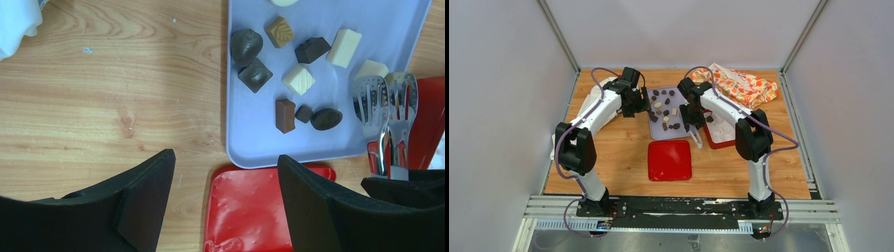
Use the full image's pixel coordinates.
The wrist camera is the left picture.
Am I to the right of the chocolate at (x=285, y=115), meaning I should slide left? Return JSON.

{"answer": false}

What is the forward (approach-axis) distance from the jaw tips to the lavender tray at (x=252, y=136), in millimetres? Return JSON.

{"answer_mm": 90}

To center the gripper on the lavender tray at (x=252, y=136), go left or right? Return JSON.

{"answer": "right"}

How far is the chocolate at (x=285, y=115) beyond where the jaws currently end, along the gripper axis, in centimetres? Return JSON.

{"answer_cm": 9.3}

